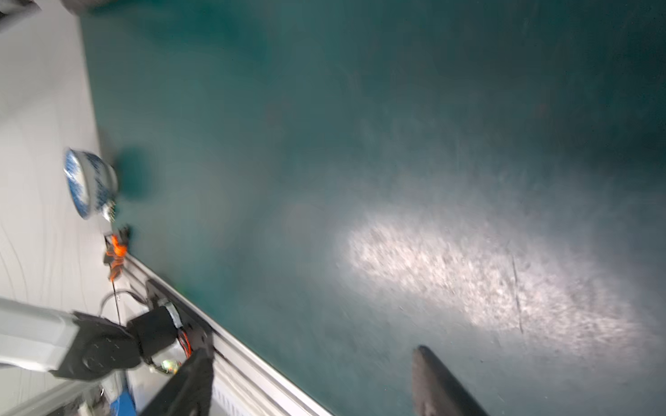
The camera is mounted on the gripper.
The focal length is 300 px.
How far from the camera would you say the spot at (252, 69) is, in millimetres? A rough figure will do. Leave out the unit.
Answer: 266
is the spot at (189, 39) closer than 600 mm to the camera
Answer: Yes
Depth estimate for the spot at (376, 33), please. Answer in millimetres. A rough figure will do. Leave out the unit.
Answer: 196
Does the spot at (24, 89) lie beyond 900 mm of the camera?
Answer: No
